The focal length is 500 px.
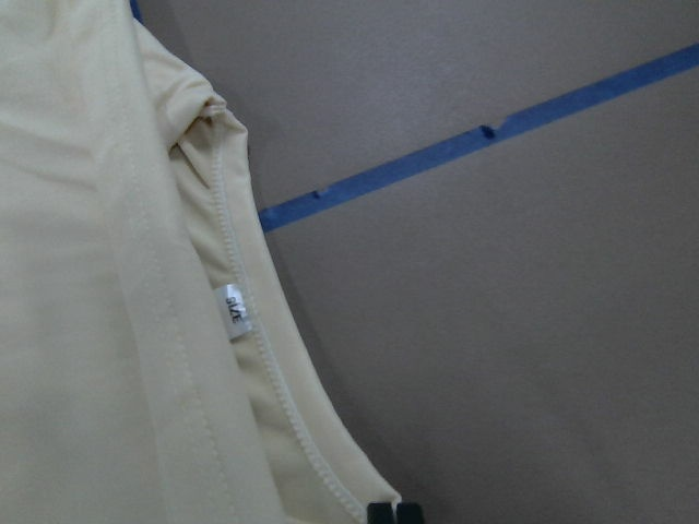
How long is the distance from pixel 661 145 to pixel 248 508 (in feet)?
0.672

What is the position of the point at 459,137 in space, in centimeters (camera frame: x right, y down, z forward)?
(4.6, -5.2, 21.4)

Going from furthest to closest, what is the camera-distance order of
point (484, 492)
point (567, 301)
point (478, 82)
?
point (478, 82) > point (567, 301) > point (484, 492)

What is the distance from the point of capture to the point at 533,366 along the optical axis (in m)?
0.178

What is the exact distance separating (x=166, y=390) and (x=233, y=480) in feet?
0.128

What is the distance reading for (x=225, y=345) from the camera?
18.1cm

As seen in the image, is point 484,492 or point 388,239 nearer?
point 484,492

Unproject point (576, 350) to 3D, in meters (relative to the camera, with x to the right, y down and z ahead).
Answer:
(0.080, 0.032, 0.179)

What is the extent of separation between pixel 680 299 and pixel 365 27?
0.177 m

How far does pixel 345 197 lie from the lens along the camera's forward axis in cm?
20.9

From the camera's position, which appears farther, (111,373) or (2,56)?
(2,56)

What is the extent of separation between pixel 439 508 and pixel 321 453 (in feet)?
0.139

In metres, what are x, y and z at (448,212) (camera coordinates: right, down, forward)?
(0.039, -0.019, 0.203)

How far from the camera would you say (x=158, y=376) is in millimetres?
177

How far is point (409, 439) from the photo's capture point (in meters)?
0.173

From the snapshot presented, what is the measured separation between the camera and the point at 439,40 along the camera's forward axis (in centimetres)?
23.2

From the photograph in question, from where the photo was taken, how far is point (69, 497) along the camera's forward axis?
0.175 meters

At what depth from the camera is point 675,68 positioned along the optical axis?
0.214 meters

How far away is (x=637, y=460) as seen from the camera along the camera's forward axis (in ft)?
0.542

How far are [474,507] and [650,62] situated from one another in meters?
0.195

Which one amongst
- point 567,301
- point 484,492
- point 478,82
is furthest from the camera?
point 478,82

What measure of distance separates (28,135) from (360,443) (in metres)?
0.194
